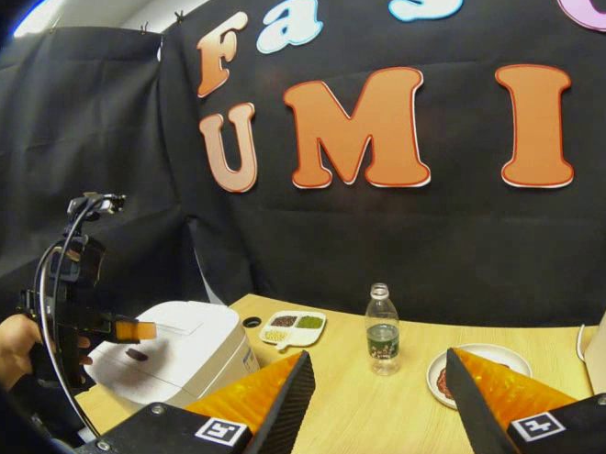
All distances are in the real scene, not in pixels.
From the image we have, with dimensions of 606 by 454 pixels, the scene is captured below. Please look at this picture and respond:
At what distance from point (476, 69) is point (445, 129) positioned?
0.169 metres

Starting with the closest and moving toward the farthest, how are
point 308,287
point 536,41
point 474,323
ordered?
point 536,41 < point 474,323 < point 308,287

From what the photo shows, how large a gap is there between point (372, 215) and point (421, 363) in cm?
39.6

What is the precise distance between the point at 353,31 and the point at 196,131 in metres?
0.620

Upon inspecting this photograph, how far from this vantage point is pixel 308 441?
1.177 feet

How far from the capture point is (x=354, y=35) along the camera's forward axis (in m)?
0.543

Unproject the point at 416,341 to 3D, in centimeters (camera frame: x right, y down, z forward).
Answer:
(24.4, 30.1, 58.7)

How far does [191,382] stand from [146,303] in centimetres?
95.4

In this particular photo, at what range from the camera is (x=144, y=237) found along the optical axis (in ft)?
3.395

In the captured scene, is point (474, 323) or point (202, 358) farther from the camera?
point (474, 323)

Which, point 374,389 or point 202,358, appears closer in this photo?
point 202,358

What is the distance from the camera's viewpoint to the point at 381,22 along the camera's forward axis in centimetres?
50.0

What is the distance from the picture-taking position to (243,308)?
901 mm

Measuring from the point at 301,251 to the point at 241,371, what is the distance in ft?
1.471

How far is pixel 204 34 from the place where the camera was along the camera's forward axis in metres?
0.777

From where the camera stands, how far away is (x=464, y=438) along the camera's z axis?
0.285 metres

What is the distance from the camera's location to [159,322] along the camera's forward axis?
0.482 m

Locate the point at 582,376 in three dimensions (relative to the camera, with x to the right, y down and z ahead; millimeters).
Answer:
(487, 334, 285)

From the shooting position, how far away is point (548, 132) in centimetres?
39.8

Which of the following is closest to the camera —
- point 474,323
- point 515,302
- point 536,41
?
point 536,41

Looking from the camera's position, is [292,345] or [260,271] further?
[260,271]

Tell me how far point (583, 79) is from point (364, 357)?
0.832 metres

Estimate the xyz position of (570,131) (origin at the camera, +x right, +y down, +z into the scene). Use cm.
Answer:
(50.9, -22.2, 36.8)
